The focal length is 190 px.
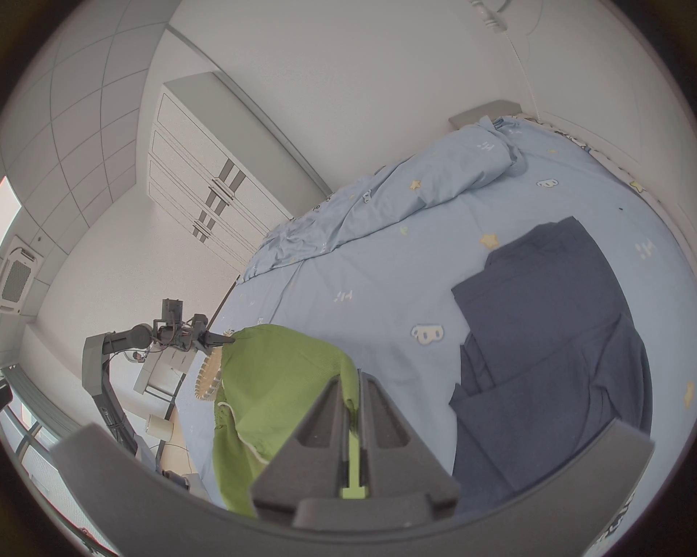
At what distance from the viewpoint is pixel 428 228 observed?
1.383ft

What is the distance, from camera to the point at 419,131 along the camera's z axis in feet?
3.437

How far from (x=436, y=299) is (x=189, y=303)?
3273mm

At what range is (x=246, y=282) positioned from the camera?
118.7 cm

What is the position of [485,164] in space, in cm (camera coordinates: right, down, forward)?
(33.5, -27.7, 34.8)

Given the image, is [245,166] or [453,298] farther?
[245,166]

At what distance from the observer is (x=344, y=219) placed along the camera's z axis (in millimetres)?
631

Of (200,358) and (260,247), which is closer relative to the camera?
(200,358)

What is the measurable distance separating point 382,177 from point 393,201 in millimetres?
167

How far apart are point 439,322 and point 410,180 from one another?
41.3 cm

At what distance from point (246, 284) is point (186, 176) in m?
1.205

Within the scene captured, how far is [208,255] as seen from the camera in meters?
2.191

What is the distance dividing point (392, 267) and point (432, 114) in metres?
1.272

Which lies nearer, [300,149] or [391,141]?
[391,141]

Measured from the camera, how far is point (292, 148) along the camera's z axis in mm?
1381

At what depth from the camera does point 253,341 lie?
372 mm

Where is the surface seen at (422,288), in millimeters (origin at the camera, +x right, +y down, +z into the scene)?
(138, 17, 330)

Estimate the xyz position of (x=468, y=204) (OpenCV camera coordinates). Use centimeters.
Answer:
(28.8, -17.7, 38.0)

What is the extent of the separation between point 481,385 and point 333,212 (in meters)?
0.706

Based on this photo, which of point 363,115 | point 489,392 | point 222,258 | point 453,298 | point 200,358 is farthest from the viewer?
point 222,258

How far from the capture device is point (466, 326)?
0.790 ft

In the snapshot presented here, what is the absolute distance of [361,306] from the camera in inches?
15.71

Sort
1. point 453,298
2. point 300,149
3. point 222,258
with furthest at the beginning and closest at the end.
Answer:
point 222,258 > point 300,149 > point 453,298
